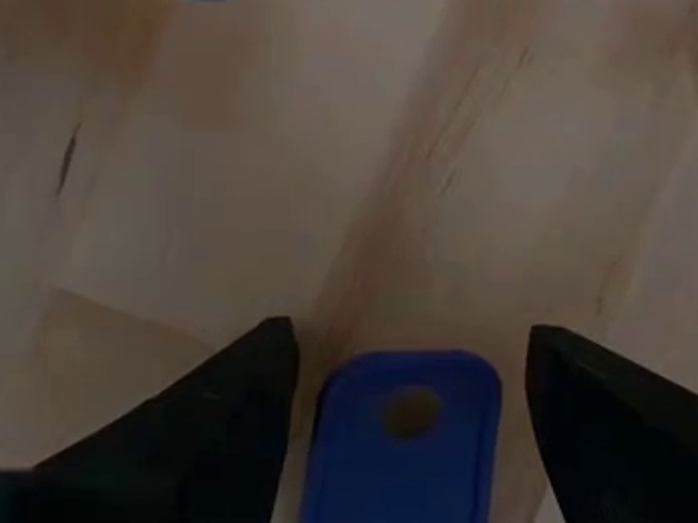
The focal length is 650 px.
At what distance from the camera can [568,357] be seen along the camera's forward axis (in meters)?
0.09

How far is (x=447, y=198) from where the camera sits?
92 millimetres

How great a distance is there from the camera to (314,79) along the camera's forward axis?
8.8 cm

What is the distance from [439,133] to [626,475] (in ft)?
0.16

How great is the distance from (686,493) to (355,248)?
49 mm

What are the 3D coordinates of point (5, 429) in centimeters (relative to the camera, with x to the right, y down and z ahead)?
(-4.8, 2.3, 9.1)

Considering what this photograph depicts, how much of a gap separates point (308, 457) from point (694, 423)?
5.1cm

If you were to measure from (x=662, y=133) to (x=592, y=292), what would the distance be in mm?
26

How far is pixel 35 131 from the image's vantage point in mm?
87

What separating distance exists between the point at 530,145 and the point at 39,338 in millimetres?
74

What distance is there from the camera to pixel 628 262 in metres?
0.10

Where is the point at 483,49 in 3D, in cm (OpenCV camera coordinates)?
(1.9, -3.0, 9.0)

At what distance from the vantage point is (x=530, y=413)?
0.10 m

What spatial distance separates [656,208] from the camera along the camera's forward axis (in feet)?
0.32

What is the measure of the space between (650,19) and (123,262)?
0.271 ft

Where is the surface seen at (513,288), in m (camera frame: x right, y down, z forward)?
(0.024, 0.004, 0.095)

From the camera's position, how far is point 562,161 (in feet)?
0.31

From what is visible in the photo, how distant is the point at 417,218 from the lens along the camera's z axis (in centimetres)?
9.2
